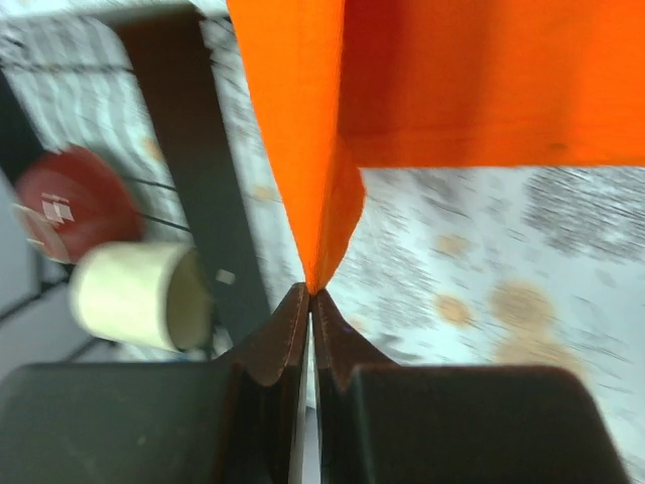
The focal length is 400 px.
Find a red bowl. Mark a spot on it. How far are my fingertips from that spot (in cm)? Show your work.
Where the fingertips would meet: at (310, 293), depth ≈ 14.9 cm
Red bowl: at (75, 207), depth ≈ 32.9 cm
Ahead = object depth - fingertip depth = 32.9 - 14.9 = 18.0 cm
Right of the fingertips ≈ -20.0 cm
Down from the fingertips ≈ -5.0 cm
Total distance = √(ahead² + right² + down²) = √(18.0² + (-20.0)² + (-5.0)²) = 27.4 cm
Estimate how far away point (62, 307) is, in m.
0.467
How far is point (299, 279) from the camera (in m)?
0.304
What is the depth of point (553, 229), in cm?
18.0
